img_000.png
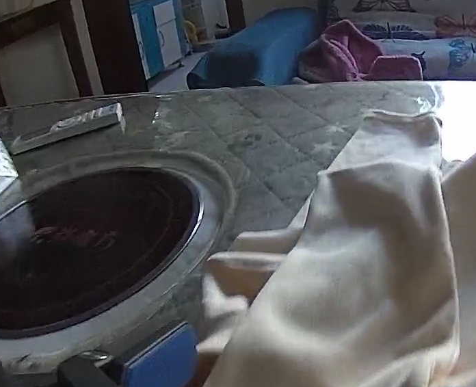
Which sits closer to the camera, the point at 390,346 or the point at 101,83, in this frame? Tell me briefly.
Looks like the point at 390,346.
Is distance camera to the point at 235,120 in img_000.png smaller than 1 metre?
yep
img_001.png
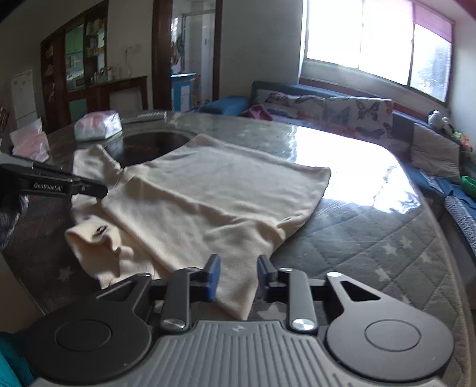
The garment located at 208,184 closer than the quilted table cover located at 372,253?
nope
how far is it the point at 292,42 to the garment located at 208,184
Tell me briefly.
roughly 2.024 metres
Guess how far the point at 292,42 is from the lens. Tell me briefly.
I'd estimate 1.574 metres.
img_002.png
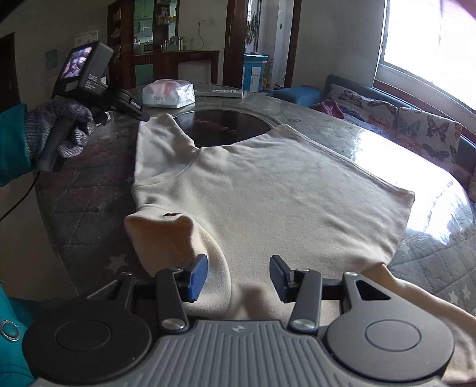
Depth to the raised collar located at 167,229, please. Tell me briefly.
That's 0.173 metres.
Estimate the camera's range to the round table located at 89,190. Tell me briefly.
0.251 metres from the camera.
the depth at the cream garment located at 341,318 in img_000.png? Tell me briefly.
0.222 metres, roughly.
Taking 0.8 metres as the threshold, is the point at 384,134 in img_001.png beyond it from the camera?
yep
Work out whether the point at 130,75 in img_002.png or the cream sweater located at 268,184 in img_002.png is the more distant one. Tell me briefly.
The point at 130,75 in img_002.png is the more distant one.
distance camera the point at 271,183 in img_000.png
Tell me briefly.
Somewhere near 0.421 metres.
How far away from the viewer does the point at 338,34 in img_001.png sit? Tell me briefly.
Roughly 1.862 metres.
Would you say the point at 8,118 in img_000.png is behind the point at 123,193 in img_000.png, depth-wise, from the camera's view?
yep
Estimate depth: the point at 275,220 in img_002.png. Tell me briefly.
Its depth is about 0.221 metres.
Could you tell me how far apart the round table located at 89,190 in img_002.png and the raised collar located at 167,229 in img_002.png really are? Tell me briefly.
0.168 metres
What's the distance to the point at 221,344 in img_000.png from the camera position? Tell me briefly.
About 0.205 metres from the camera.
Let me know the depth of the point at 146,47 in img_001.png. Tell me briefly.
1.922 metres or so.
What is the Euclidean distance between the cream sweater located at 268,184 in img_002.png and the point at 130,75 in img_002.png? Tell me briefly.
Estimated: 4.176 metres.
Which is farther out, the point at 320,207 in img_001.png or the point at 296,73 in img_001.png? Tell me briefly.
The point at 296,73 in img_001.png, it's more distant.
